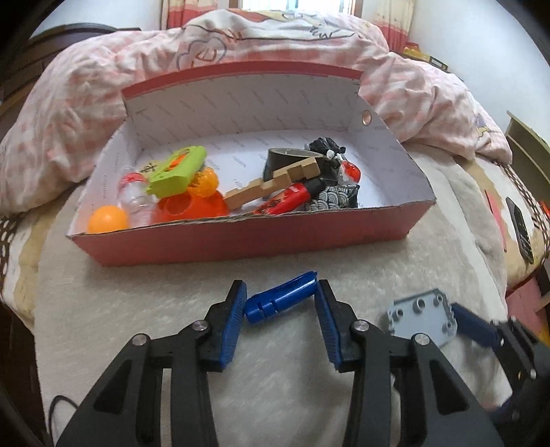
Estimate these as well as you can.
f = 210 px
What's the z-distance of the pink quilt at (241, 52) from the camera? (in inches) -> 8 in
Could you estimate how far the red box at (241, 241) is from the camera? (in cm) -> 13 cm
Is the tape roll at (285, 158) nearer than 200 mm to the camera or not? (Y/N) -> Y
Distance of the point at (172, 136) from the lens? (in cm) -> 22 cm
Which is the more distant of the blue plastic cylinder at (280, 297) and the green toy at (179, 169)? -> The green toy
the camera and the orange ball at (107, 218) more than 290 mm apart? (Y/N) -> N
